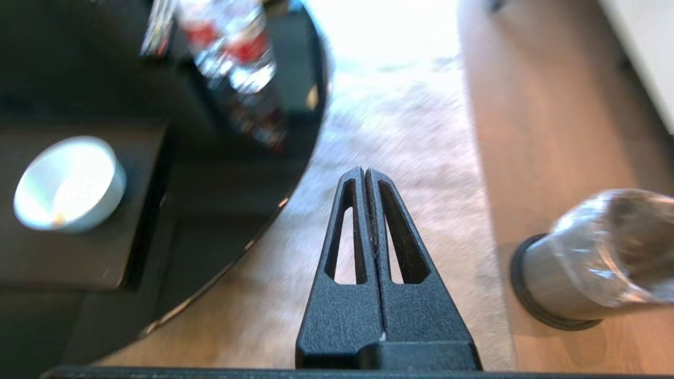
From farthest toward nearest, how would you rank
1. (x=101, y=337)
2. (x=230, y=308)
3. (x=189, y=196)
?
(x=230, y=308) → (x=189, y=196) → (x=101, y=337)

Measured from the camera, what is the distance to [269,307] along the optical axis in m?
0.81

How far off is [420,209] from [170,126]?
640 millimetres

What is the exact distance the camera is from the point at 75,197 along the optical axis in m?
0.47

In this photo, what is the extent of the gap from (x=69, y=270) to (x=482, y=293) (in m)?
0.81

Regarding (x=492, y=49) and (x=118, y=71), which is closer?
(x=118, y=71)

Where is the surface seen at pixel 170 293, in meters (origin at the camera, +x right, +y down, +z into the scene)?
(-0.205, 0.123, 0.411)

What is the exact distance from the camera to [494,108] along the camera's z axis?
3.459ft

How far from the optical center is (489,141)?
1.00 metres

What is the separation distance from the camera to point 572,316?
0.74 meters

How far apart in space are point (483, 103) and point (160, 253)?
994 mm

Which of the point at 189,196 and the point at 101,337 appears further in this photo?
the point at 189,196

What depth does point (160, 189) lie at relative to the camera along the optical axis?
476mm

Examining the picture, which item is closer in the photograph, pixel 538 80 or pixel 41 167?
pixel 41 167

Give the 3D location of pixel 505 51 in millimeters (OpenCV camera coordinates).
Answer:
(568, -480, 1152)

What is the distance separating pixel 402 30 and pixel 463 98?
0.35 metres

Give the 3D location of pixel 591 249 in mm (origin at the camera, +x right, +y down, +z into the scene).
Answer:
(425, 97, 568)

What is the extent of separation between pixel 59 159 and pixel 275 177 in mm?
292

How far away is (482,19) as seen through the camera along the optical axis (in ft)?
3.99

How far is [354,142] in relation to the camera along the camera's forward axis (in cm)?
101.2

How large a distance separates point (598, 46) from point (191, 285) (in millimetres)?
1456

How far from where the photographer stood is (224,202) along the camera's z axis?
466 millimetres

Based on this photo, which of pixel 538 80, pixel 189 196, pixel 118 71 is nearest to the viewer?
pixel 189 196
